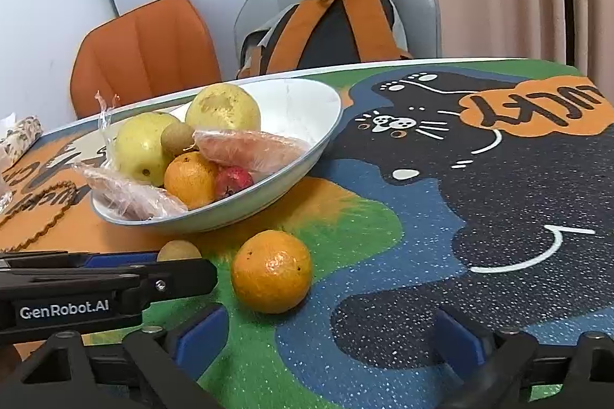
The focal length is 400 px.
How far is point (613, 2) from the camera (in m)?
1.023
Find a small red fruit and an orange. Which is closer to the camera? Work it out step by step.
Small red fruit: at (228, 181), depth ≈ 24.8 cm
Orange: at (272, 267), depth ≈ 17.4 cm
Depths: 17.4 < 24.8
Closer: orange
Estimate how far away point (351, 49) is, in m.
0.665
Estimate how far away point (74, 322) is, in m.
0.113
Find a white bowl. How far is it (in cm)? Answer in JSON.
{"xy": [305, 109], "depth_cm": 31.6}
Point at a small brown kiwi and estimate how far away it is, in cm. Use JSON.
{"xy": [175, 140], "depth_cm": 26.5}
